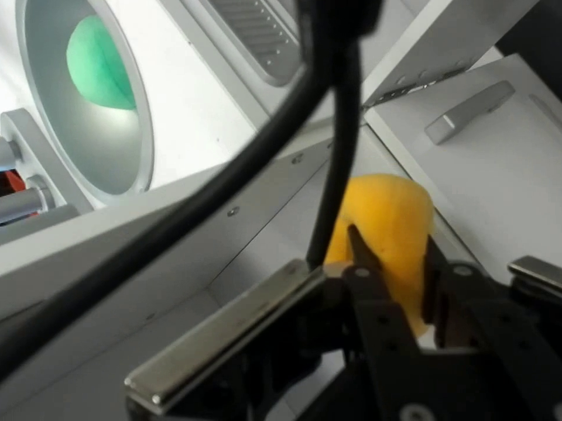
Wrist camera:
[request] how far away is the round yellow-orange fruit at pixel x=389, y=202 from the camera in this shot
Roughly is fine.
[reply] Approximately 0.15 meters.
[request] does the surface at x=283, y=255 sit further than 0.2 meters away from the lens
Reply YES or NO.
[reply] YES.
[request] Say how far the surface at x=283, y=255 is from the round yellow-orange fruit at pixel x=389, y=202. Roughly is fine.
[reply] Approximately 0.21 meters.
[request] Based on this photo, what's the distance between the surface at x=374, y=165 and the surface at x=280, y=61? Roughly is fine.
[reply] Approximately 0.08 meters.
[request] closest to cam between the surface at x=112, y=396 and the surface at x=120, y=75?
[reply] The surface at x=120, y=75.
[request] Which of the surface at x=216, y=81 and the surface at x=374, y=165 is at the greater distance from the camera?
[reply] The surface at x=374, y=165.
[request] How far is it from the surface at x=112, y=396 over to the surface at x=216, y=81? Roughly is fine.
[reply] Approximately 0.30 meters.
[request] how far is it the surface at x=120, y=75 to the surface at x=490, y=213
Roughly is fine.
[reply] Approximately 0.25 meters.
